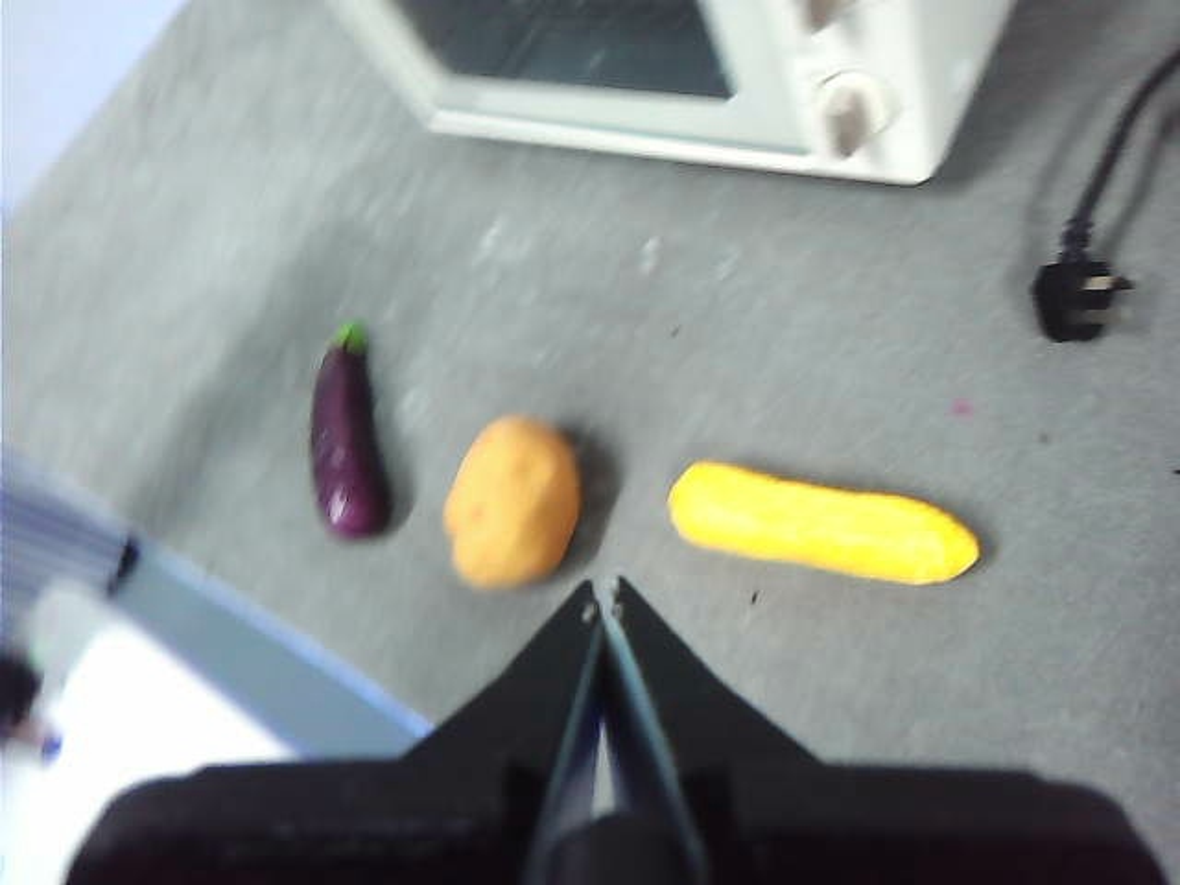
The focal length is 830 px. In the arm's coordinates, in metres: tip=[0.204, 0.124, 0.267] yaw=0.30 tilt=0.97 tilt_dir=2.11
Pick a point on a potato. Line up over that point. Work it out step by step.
Potato: pixel (513, 500)
Going straight down, the gripper lands at: (805, 820)
Error right in the image: about -0.114 m
Error up in the image: about 0.137 m
Image right, in the arm's axes = (cos(yaw), sin(yaw)) = (cos(0.30), sin(0.30)) = (0.955, 0.296)
Image up, in the arm's axes = (-sin(yaw), cos(yaw)) = (-0.296, 0.955)
Move = error right * image right + error up * image up = -0.114 * (0.955, 0.296) + 0.137 * (-0.296, 0.955) = (-0.149, 0.097) m
New position = tip + move = (0.204, 0.124) + (-0.149, 0.097) = (0.055, 0.221) m
Distance to move = sqrt((-0.149)^2 + 0.097^2) = 0.178 m
Already lined up (within 0.02 m)? 0.178 >= 0.02, so no
